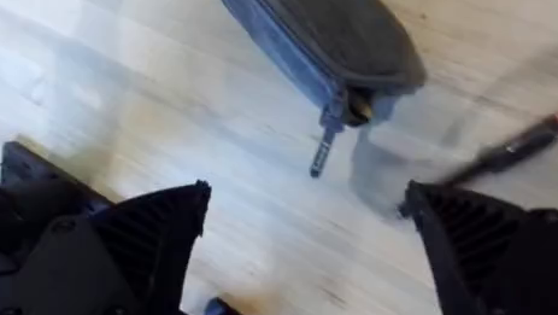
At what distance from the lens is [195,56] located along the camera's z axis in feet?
1.370

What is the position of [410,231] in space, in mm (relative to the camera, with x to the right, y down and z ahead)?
(105, 59, 346)

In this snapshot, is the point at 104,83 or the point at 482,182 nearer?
the point at 482,182

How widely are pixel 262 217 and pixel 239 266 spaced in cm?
6.0

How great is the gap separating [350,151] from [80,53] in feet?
1.048

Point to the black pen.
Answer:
(504, 155)

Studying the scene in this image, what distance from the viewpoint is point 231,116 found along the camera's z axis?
409mm

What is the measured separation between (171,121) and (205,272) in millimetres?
157

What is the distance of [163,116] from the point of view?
0.448 m

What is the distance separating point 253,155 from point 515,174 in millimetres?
216

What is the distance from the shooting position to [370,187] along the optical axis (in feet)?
1.168

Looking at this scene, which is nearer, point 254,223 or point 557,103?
point 557,103

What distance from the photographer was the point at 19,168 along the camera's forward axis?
55.6 centimetres

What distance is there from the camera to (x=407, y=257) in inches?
13.81

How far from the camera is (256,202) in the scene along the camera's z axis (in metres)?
0.412

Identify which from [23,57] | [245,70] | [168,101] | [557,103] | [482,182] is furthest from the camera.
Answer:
[23,57]

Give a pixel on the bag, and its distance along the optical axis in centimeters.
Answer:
(311, 10), 27.8 centimeters

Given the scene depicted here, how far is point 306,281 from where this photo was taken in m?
0.400

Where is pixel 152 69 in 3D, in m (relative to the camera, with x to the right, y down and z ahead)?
(-0.125, -0.087, 0.445)
